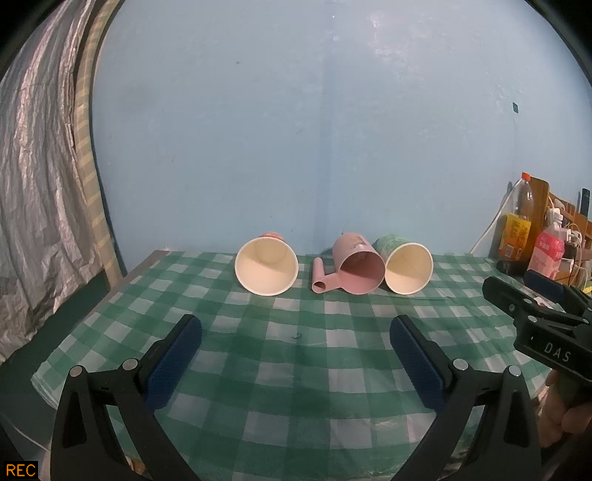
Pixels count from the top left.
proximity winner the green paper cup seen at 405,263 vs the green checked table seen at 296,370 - the green checked table
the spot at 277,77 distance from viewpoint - 0.33 meters
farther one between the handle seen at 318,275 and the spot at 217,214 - the spot at 217,214
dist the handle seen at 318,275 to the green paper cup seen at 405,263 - 0.17 meters
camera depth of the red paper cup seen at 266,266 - 0.40 meters
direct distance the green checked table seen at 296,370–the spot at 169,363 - 0.16 meters
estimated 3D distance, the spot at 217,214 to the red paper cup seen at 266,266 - 0.15 meters
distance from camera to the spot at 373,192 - 0.43 meters
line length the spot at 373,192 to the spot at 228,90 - 0.35 meters
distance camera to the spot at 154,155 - 0.38 meters
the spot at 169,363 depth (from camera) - 0.07 meters
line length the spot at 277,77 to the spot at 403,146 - 0.28 meters
